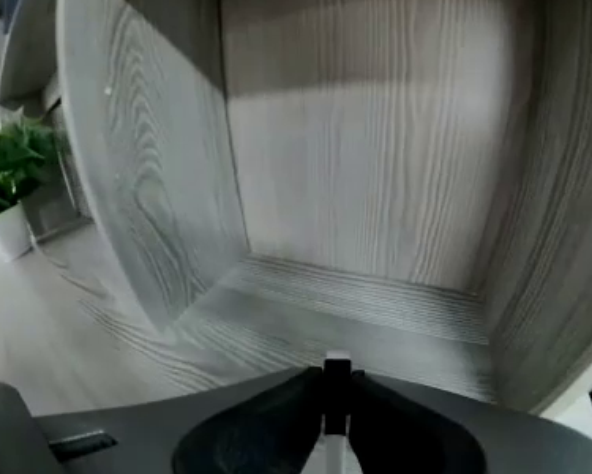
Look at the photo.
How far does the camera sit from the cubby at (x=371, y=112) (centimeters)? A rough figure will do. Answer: Its depth is about 15 cm.
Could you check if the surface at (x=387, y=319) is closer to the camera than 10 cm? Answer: No
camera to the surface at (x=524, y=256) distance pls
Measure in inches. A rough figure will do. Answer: 4 in, roughly.
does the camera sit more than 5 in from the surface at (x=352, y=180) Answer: Yes
